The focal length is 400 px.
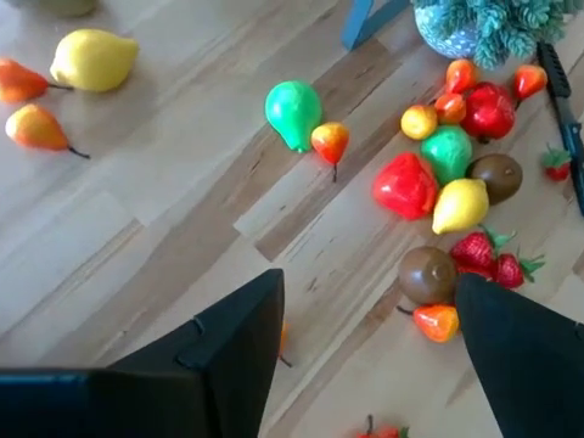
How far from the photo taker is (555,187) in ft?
1.263

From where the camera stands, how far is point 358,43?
1.215 feet

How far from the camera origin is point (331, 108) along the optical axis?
0.363 meters

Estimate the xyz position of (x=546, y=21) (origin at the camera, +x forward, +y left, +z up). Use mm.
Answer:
(282, -195, 152)

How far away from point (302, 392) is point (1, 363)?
0.212 metres

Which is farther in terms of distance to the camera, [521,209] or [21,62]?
[521,209]

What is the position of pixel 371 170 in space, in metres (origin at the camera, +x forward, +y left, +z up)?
(0.357, -0.074, 0.044)

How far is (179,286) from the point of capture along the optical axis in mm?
315

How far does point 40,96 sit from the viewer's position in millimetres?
325

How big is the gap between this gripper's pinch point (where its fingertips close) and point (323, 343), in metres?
0.231

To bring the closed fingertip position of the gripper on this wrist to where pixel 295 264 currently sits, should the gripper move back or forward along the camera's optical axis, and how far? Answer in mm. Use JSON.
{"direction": "forward", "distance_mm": 224}

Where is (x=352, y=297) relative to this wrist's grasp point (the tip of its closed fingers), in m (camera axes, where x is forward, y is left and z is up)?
(0.226, -0.031, -0.047)

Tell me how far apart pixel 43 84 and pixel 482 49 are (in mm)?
350

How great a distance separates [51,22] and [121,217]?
6.69 inches

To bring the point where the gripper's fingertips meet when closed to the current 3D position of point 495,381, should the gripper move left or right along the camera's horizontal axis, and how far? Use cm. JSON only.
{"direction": "right", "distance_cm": 2.2}

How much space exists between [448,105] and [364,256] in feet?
0.531

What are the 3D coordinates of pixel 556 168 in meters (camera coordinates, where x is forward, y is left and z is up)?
(0.373, -0.268, 0.051)

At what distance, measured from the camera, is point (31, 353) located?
292mm

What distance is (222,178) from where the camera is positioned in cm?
33.6

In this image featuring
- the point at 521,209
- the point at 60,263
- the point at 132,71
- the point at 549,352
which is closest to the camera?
the point at 549,352

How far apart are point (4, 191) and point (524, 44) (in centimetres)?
41.0

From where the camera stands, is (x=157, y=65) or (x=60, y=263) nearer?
(x=60, y=263)

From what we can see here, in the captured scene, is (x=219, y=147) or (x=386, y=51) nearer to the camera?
(x=219, y=147)

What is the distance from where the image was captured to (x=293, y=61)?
1.198 ft

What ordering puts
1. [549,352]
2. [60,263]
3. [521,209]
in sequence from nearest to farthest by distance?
1. [549,352]
2. [60,263]
3. [521,209]

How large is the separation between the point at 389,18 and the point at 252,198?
0.235 meters

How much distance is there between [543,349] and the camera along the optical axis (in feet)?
0.204
